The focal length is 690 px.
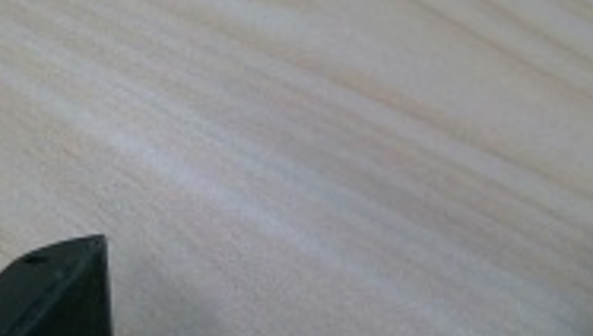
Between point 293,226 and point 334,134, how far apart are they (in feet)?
0.07

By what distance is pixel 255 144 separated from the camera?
0.412ft

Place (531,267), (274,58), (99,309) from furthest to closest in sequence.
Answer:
(274,58), (531,267), (99,309)

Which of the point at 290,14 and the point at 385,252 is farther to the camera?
the point at 290,14

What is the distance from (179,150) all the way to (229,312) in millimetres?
33

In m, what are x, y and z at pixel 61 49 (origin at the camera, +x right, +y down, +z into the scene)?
(-0.046, -0.023, 0.138)

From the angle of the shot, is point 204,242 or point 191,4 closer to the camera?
point 204,242

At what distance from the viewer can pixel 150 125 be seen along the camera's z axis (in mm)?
128

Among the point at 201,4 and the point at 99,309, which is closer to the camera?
the point at 99,309

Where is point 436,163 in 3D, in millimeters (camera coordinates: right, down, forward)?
(25, -1, 123)

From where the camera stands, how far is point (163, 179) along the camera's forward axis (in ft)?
0.40

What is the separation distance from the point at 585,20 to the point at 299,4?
0.06 m

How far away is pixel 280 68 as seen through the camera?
13.5cm

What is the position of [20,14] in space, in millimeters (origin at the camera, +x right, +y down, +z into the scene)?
(-56, -31, 144)

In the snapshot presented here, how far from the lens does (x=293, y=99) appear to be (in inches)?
5.16

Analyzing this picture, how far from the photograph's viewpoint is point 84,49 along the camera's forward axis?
13.8 centimetres

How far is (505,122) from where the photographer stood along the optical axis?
0.419ft

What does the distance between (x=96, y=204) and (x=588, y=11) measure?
105 mm

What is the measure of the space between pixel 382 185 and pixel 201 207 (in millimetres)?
31

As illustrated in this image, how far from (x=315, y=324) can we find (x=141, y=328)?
0.03 metres

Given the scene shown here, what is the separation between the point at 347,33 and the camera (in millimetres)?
140

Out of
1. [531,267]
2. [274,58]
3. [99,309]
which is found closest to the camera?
[99,309]

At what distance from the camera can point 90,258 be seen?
8.2 centimetres
